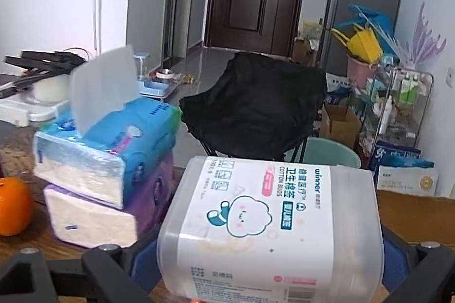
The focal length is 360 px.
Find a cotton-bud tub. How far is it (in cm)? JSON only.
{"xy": [270, 228], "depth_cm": 11.5}
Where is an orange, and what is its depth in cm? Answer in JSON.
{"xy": [6, 206], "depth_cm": 28.8}
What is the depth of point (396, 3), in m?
2.624
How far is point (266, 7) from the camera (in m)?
4.336
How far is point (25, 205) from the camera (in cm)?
30.9
